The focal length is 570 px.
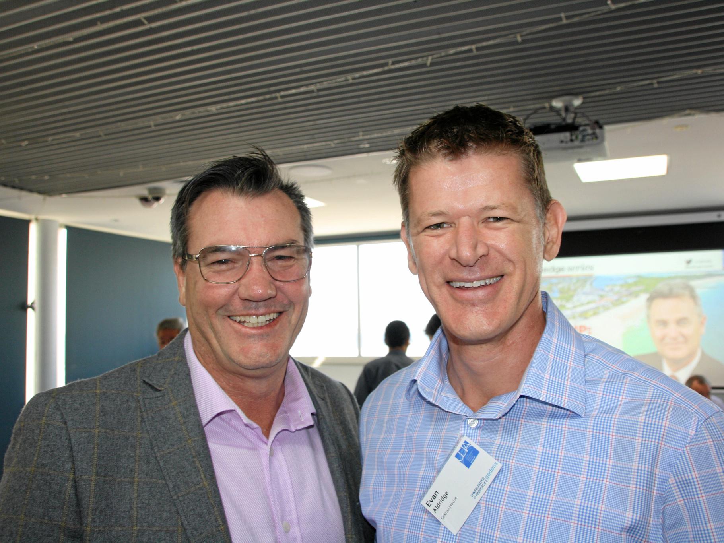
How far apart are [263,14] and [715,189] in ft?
20.9

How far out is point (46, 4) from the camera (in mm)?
2597

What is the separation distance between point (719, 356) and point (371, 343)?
18.0 feet

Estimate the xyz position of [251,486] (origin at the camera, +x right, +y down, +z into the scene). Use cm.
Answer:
(-27, 53, 140)

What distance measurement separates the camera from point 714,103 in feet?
13.0

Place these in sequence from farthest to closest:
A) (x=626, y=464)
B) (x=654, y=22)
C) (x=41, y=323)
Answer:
(x=41, y=323), (x=654, y=22), (x=626, y=464)

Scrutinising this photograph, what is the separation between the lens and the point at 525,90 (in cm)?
369

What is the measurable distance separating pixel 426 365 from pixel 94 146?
164 inches

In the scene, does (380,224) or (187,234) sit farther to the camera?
(380,224)

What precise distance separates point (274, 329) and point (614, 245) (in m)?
8.16

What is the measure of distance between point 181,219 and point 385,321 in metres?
9.04

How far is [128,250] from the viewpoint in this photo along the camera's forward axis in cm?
916

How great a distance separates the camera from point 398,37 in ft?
9.77

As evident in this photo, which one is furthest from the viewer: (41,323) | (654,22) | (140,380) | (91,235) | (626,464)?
(91,235)

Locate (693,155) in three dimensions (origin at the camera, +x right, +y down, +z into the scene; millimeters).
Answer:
(3136, -1095, 5388)

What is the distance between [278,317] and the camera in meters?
1.52

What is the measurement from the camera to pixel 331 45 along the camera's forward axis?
9.93ft

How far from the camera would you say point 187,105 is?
3.83 metres

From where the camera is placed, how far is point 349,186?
21.1 feet

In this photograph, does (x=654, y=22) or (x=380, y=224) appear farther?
(x=380, y=224)

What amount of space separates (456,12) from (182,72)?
63.9 inches

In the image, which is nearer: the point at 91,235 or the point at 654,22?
the point at 654,22

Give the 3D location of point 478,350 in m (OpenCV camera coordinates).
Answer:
(0.26, 0.18, 1.29)
